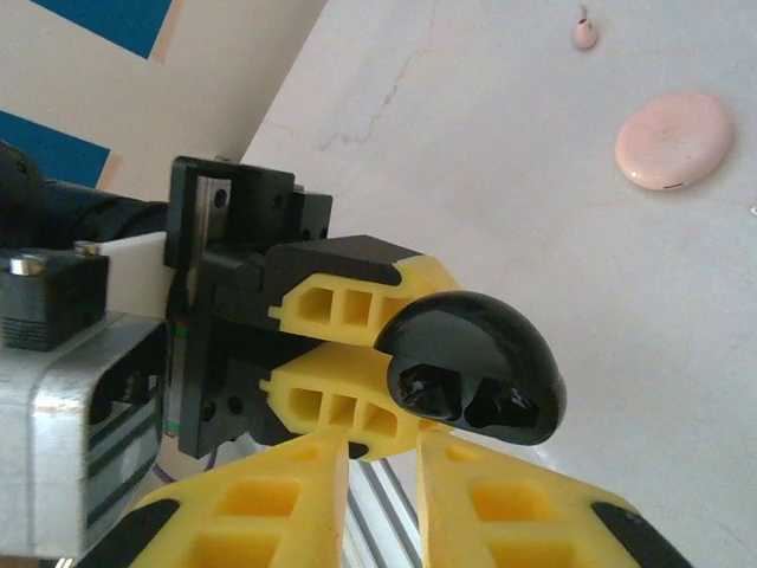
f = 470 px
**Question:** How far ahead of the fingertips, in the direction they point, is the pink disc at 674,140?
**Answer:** Still 6.4 inches.

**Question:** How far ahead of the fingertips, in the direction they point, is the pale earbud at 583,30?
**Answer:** Still 9.8 inches.

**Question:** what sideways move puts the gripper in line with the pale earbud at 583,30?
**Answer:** It's 4.8 inches right.

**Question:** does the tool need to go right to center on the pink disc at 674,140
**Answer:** Yep.

